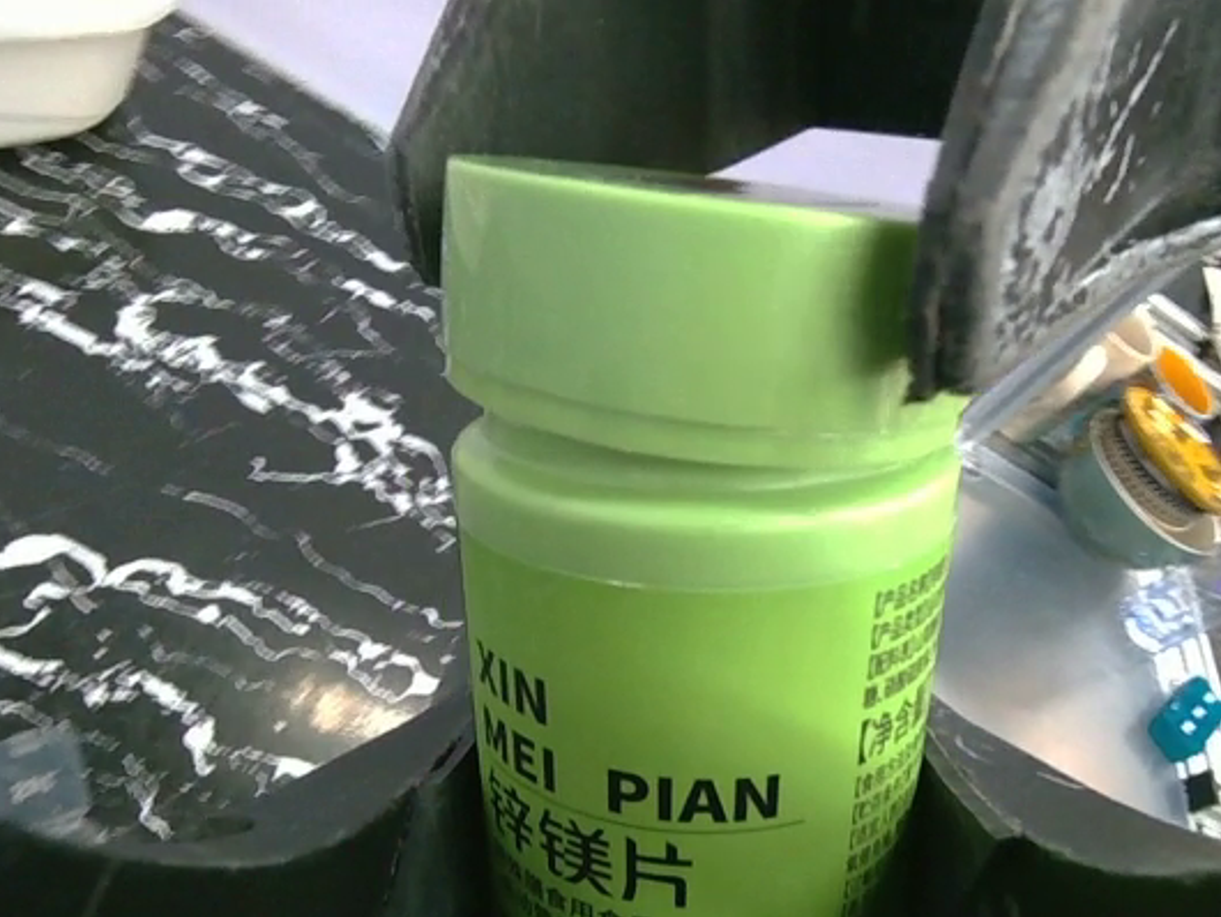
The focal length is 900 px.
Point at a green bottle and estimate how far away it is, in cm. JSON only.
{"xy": [708, 496], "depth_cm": 7.0}
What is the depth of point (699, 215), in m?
0.061
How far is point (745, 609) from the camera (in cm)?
7.2
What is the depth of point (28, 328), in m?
0.414
